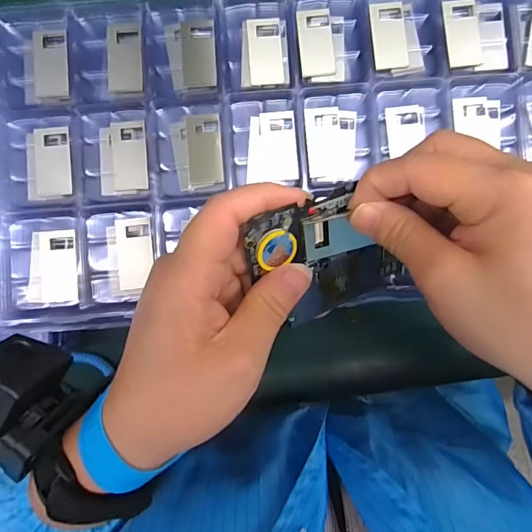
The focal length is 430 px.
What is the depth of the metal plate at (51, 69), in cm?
28.0
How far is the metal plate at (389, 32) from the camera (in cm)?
27.5
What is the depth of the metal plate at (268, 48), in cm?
27.6
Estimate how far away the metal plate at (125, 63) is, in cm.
27.9
